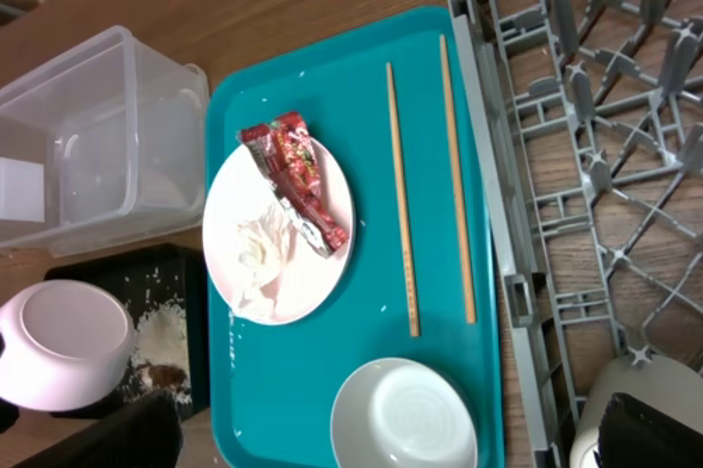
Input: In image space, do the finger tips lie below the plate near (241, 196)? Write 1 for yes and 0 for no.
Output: 1
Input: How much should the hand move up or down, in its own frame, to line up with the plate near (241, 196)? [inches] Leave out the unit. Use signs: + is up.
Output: -2.9
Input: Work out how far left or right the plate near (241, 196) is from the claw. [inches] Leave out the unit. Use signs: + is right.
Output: -6.1
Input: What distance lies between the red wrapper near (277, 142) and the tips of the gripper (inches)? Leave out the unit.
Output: 14.0
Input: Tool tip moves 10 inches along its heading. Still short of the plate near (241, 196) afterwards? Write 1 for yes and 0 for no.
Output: 1
